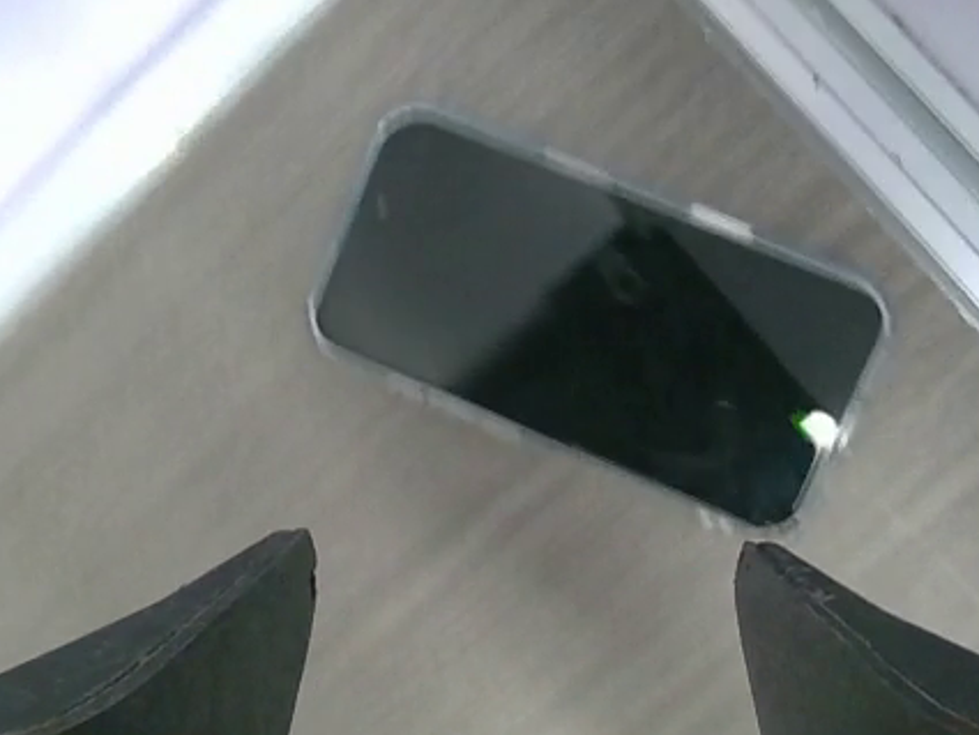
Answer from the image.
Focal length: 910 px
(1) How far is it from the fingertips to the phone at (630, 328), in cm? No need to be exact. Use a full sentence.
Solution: Right now, the phone at (630, 328) is 11 cm from the gripper tips.
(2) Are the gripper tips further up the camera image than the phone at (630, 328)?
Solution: No.
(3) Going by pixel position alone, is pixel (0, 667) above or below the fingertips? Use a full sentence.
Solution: In the camera image, pixel (0, 667) is below the fingertips.
